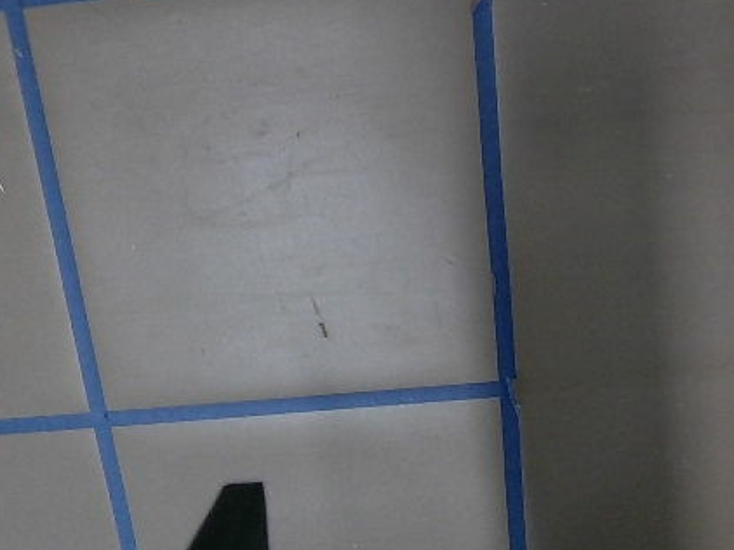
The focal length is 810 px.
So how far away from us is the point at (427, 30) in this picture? 400 mm
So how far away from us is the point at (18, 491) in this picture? 498 mm
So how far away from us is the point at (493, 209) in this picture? 422 mm
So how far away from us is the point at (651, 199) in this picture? 413 mm
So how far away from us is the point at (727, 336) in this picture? 429 mm
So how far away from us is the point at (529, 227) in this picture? 423 mm
